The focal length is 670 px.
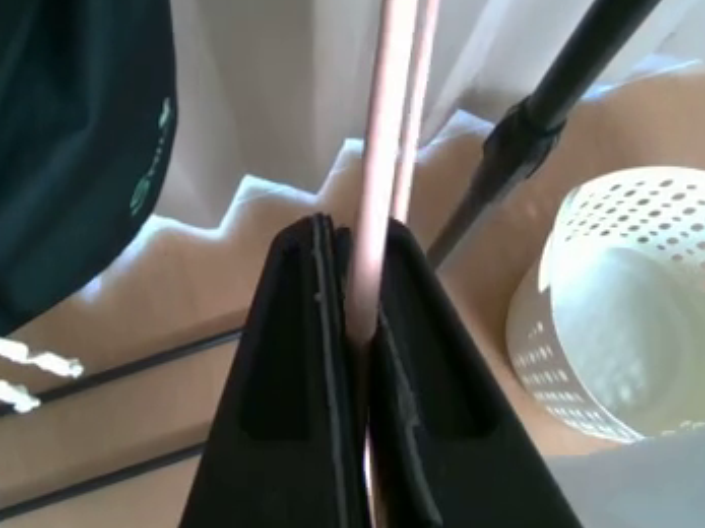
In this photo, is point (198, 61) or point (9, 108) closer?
point (9, 108)

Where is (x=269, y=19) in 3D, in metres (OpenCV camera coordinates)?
(-0.086, -0.250, 0.678)

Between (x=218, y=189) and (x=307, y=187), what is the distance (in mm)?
163

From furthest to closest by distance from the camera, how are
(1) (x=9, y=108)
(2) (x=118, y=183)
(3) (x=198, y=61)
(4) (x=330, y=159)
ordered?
(4) (x=330, y=159) > (3) (x=198, y=61) > (2) (x=118, y=183) > (1) (x=9, y=108)

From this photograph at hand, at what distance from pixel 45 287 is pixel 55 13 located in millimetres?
172

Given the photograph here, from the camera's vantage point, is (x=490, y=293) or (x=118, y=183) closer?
(x=118, y=183)

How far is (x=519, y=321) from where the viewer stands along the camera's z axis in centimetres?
105.2

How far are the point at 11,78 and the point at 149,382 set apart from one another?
878 millimetres

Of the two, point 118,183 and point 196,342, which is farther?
point 196,342

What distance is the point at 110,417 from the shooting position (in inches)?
43.03

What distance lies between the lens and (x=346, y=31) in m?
0.707

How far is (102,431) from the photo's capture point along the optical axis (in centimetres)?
108.6

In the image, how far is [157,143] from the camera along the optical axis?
0.476m

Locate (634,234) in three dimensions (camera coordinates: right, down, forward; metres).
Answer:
(0.460, -0.049, 1.149)

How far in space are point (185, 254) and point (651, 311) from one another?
0.803 meters

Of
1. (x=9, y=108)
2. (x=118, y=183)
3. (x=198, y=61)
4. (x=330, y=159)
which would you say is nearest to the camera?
(x=9, y=108)

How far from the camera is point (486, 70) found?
1.059 metres

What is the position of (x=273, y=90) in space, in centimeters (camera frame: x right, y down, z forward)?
(-10.0, -21.6, 82.4)

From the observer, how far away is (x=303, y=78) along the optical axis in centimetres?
78.0

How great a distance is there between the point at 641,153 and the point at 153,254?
0.924m

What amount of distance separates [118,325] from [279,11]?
681mm

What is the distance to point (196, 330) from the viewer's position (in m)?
1.143

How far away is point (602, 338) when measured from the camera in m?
1.152
